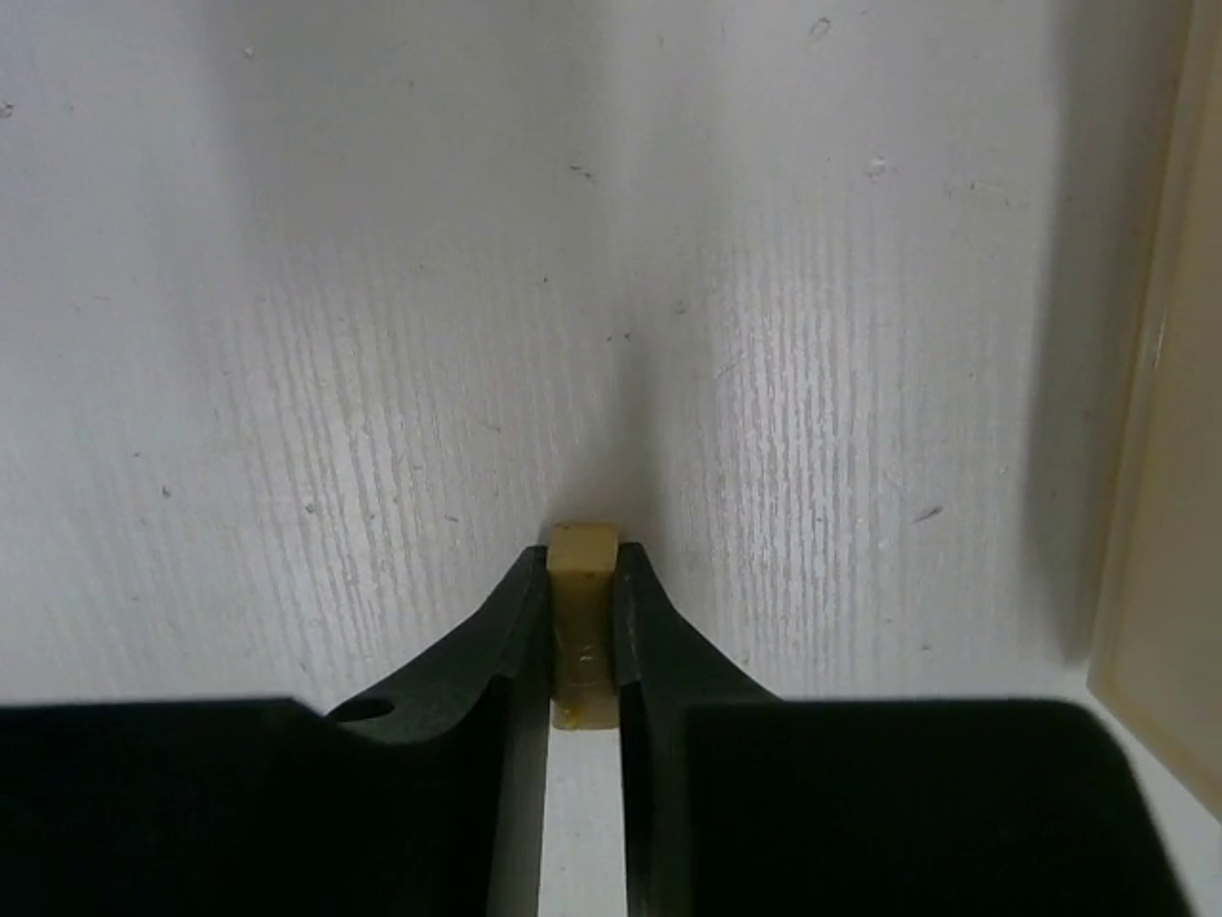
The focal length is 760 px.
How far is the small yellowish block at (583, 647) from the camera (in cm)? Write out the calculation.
Actual size ≈ 3.7 cm
Edges: (583, 524), (583, 728)
Size in pixels = 728 - 524 = 204 px
Distance from the camera = focal length × actual size / size in pixels = 760 × 3.7 / 204 = 13.8 cm
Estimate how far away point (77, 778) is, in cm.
3.2
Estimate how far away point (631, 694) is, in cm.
7.9
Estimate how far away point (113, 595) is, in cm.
15.5
